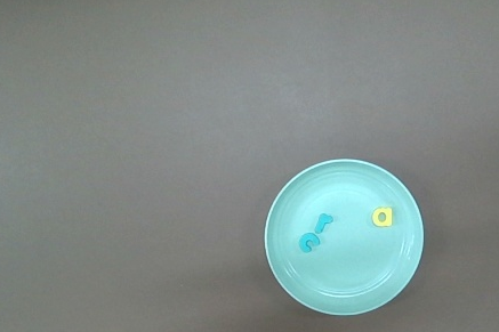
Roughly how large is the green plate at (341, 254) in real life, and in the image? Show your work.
Real span ≈ 19.6 cm
Edges: (265, 237), (423, 237)
Span in pixels = 423 - 265 = 158 px
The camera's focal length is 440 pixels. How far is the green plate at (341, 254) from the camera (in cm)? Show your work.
Depth = focal length × real span / span in pixels = 440 × 19.6 / 158 = 54.6 cm
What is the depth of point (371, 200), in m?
0.563
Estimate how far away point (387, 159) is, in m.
0.562
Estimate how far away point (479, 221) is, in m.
0.574
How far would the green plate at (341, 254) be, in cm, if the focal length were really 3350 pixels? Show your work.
Depth = focal length × real span / span in pixels = 3350 × 19.6 / 158 = 415.6 cm
